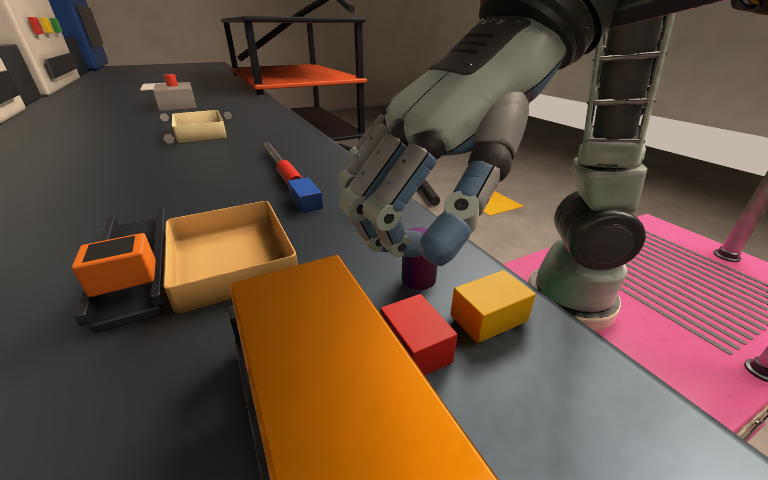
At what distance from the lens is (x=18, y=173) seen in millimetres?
956

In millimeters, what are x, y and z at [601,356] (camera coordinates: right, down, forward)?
(269, 144, 433)

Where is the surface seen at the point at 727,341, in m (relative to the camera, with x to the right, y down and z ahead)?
(0.699, 0.207, 0.712)

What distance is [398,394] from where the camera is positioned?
0.26 m

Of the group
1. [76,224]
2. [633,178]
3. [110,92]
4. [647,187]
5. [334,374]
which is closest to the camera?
[334,374]

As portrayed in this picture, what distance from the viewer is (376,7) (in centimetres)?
520.7

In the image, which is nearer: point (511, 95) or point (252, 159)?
point (511, 95)

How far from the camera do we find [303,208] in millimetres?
755

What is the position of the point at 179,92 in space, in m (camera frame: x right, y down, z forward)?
(-0.964, -0.695, 1.648)

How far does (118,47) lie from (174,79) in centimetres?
354.6

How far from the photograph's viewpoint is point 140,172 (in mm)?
965

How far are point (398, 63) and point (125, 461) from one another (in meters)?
6.28

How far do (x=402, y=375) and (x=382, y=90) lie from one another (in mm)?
6160

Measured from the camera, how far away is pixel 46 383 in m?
0.40

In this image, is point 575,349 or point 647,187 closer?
point 575,349

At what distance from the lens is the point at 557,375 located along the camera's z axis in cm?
40.9

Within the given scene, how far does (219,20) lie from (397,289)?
5272 mm

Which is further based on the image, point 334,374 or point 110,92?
point 110,92

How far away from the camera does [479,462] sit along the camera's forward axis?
217 mm

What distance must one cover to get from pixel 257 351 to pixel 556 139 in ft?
15.30

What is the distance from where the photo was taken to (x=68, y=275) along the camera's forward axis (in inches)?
22.40

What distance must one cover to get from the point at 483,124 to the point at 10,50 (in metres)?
2.61

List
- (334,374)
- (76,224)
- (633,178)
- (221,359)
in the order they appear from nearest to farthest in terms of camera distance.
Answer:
(334,374)
(221,359)
(633,178)
(76,224)
